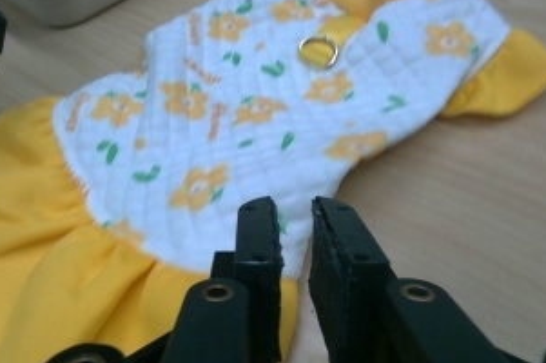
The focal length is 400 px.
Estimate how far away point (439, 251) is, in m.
0.164
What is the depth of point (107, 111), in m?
0.229
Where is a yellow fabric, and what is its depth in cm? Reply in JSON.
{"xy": [519, 73], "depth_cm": 20.2}
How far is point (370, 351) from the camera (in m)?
0.078
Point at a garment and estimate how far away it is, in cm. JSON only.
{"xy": [95, 189], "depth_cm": 19.8}
